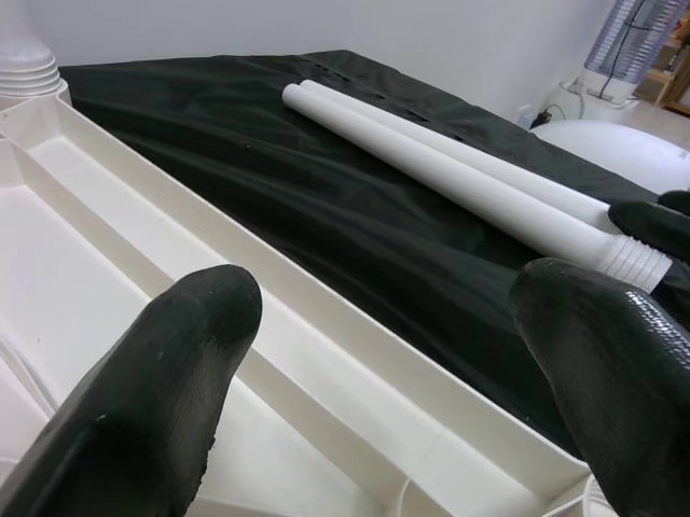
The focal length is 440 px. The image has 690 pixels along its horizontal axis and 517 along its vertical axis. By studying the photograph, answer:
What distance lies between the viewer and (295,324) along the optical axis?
0.241 meters

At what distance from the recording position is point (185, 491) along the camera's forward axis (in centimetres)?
6.7

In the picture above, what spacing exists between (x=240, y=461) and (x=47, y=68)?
0.321 meters

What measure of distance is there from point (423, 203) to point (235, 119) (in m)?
0.205

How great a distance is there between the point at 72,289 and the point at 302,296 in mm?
120

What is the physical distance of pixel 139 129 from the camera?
365mm

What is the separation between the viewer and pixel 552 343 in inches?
3.31

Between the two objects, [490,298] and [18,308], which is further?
[490,298]

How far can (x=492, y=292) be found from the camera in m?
0.288

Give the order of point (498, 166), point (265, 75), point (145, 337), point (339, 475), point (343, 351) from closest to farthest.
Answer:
point (145, 337) < point (339, 475) < point (343, 351) < point (498, 166) < point (265, 75)

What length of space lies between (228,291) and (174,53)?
52.0cm

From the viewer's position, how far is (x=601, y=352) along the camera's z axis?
69mm

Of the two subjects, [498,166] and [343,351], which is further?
[498,166]

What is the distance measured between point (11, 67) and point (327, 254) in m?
0.259

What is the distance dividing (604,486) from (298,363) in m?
0.164

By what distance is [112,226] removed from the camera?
9.63 inches

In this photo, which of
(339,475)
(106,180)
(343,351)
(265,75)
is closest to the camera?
(339,475)

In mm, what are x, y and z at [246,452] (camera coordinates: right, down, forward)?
(-44, 83, 184)

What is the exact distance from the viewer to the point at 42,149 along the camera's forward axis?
1.018 ft

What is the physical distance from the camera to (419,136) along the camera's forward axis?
429mm

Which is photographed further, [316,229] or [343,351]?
[316,229]

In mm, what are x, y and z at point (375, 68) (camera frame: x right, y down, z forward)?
(37, -287, 665)

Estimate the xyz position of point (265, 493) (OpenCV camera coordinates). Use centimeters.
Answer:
(-3.4, 9.5, 17.4)
